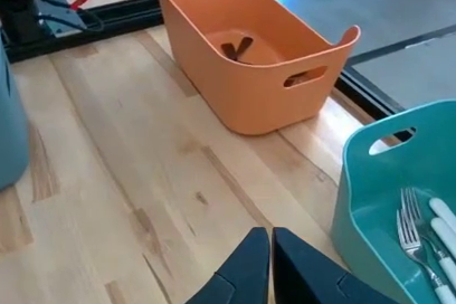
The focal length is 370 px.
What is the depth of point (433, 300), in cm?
34.7
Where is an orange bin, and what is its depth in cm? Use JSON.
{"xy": [264, 76], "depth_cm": 38.2}
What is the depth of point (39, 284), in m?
0.339
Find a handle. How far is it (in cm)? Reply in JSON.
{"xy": [440, 209], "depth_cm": 40.5}
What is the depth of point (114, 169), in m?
0.430
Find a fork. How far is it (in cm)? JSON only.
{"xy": [408, 237], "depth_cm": 38.5}
